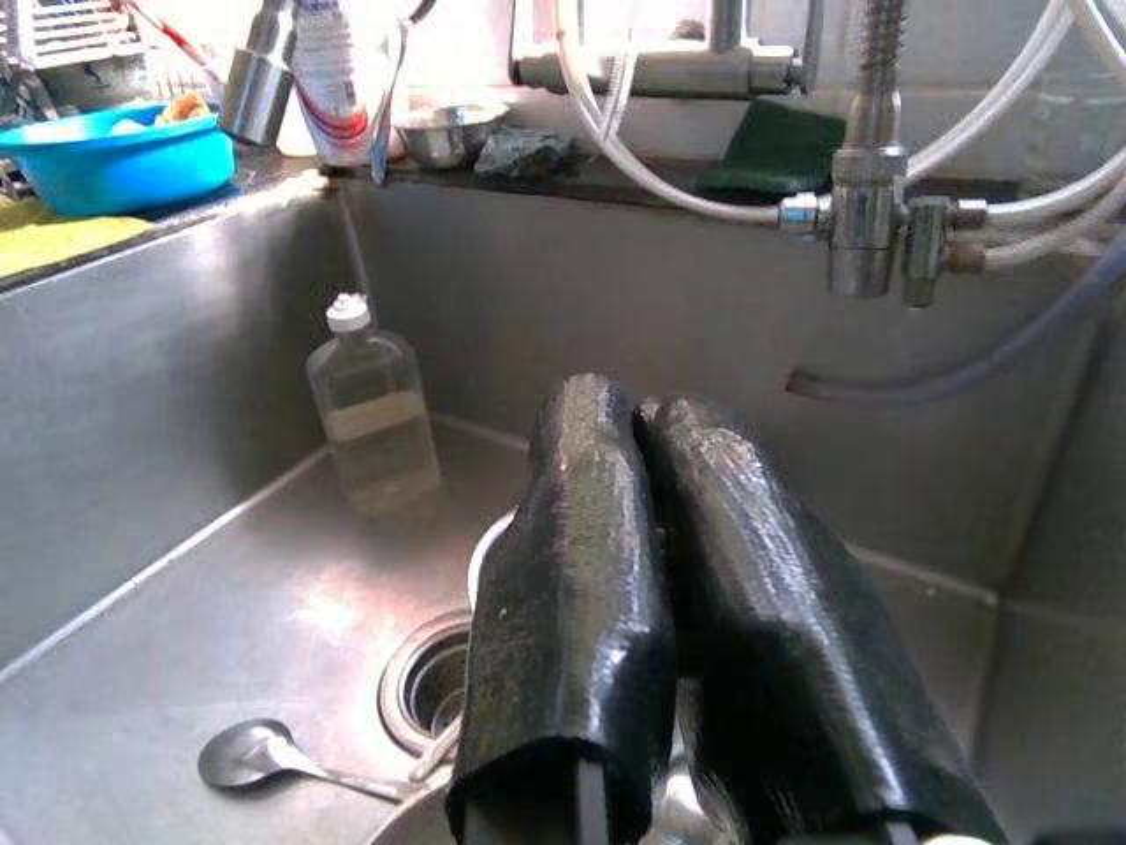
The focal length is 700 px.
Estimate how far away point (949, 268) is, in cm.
25.4
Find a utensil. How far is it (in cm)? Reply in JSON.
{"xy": [444, 139], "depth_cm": 49.9}
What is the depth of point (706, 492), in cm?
6.8
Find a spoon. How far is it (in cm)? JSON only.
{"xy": [255, 749], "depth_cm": 39.0}
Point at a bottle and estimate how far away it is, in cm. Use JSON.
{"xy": [365, 379], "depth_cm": 49.9}
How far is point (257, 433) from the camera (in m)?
0.55
